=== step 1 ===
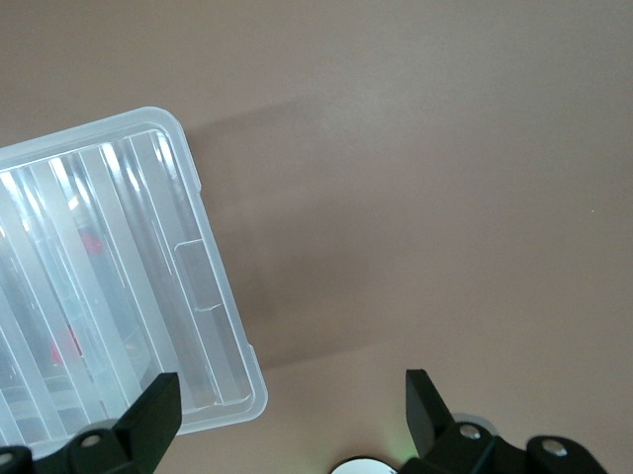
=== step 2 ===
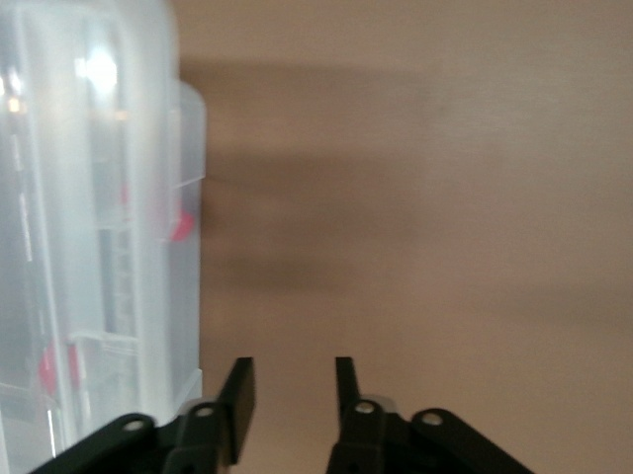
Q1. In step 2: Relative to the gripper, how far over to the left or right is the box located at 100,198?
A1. The side-to-side move that centers the gripper on the box located at 100,198 is 0.11m left.

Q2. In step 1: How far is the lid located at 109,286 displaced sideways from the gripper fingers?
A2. I need to move sideways to line up with the lid located at 109,286, and the move is 0.26m left.

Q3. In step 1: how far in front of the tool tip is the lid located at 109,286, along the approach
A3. In the gripper's forward direction, the gap from the tips to the lid located at 109,286 measures 0.33m.

